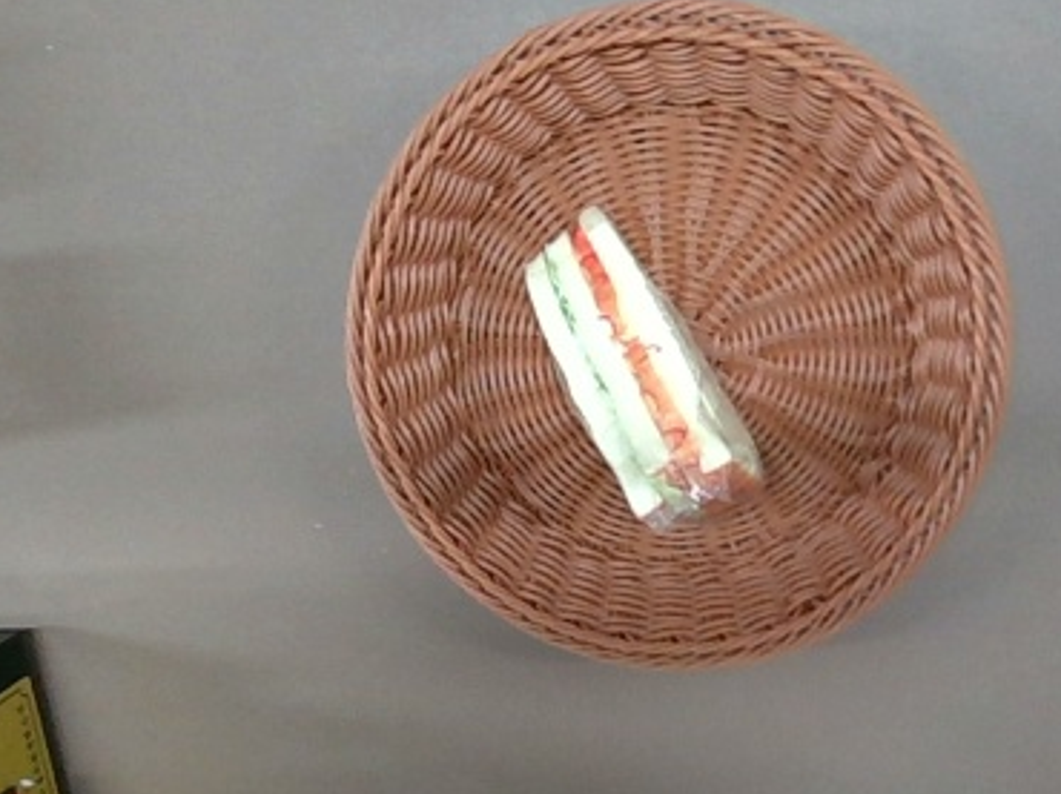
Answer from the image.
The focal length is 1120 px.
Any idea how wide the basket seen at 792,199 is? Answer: 28.9 centimeters.
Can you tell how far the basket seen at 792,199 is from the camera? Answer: 50.7 centimeters.
